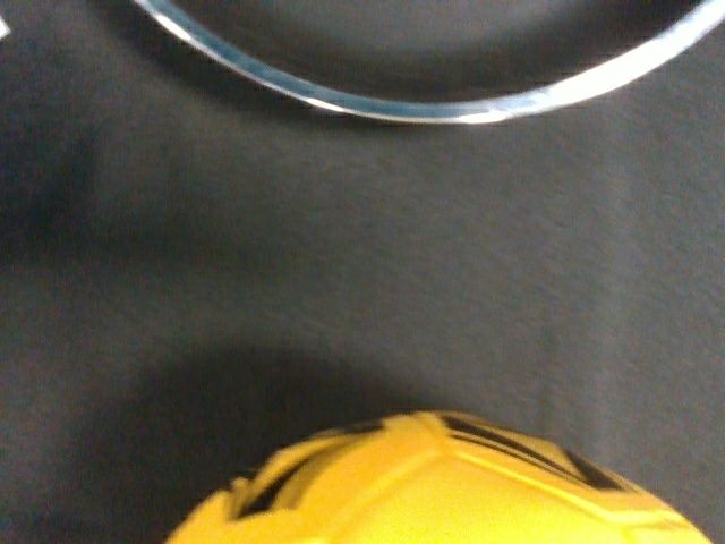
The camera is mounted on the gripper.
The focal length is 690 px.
**Question:** I want to know how far the surface at (x=257, y=368) is from the camera. I need it in metres.
**Answer:** Around 0.231m.

**Question:** I want to know how far the surface at (x=335, y=500) is from the camera. I need it in metres.
**Answer:** Around 0.130m.

**Question:** I want to know how far the surface at (x=307, y=151) is from the camera. I need it in metres.
**Answer:** Around 0.231m.

**Question:** I want to know how far the surface at (x=487, y=201) is from the camera. I need it in metres.
**Answer:** Around 0.230m.

**Question:** I want to know how far the surface at (x=585, y=59) is from the camera. I need it in metres.
**Answer:** Around 0.224m.

**Question:** I want to know how far the surface at (x=395, y=35) is from the camera. I need it in metres.
**Answer:** Around 0.230m.

**Question:** If you stretched a string from the surface at (x=395, y=35) straight to the surface at (x=257, y=368), how long would it be, in metres?
**Answer:** Around 0.120m.

**Question:** Straight-line distance, the surface at (x=487, y=201) to the surface at (x=585, y=59), in metres?
**Answer:** Around 0.054m.

